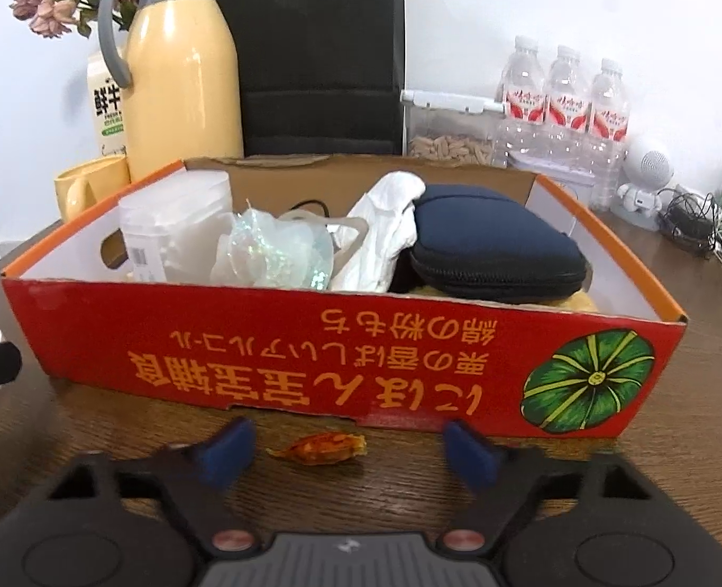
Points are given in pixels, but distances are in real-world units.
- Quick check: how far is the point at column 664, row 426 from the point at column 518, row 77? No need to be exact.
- 46 centimetres
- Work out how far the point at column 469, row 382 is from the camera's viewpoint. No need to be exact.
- 14 centimetres
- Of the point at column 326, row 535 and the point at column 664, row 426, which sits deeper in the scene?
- the point at column 664, row 426
